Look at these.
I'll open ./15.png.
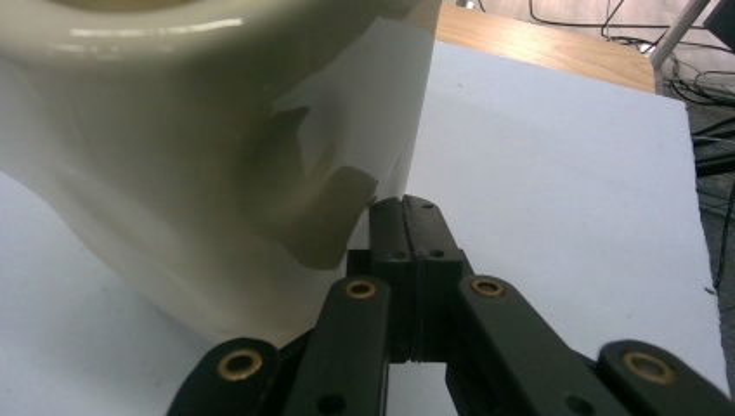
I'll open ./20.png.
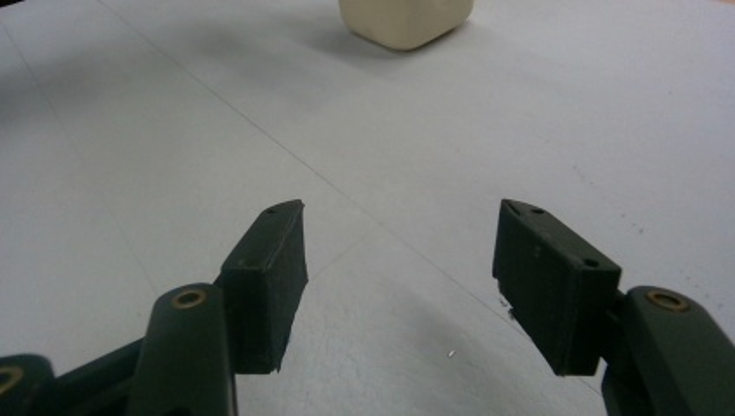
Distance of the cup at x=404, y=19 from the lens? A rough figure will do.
242 millimetres

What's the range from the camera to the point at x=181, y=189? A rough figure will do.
201 millimetres

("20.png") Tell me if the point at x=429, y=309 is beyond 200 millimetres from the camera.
no

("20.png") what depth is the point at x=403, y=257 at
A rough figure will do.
158 millimetres

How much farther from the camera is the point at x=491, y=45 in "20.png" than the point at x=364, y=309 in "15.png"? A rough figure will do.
195 millimetres

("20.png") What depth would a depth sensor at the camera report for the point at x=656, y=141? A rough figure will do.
185 millimetres

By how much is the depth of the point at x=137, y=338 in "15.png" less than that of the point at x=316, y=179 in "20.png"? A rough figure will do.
73 millimetres

